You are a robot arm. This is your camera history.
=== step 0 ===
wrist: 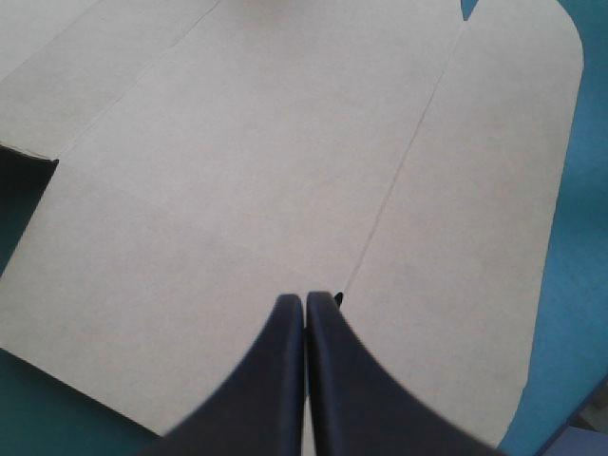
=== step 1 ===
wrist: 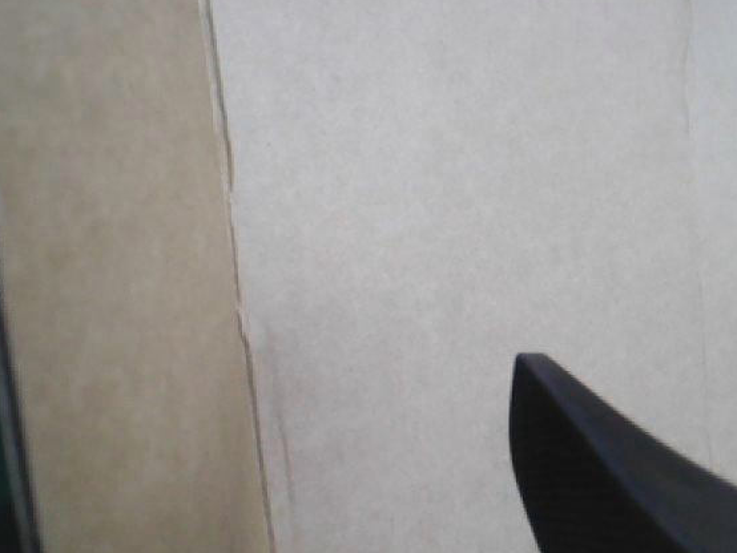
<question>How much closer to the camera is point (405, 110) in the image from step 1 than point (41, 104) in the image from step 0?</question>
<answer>9 centimetres</answer>
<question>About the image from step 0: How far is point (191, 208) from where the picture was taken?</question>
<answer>26 centimetres</answer>
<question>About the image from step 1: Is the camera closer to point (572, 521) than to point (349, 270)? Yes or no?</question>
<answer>yes</answer>
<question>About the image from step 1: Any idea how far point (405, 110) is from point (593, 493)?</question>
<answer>13 centimetres</answer>
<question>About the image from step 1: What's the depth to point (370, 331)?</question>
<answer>20 centimetres</answer>
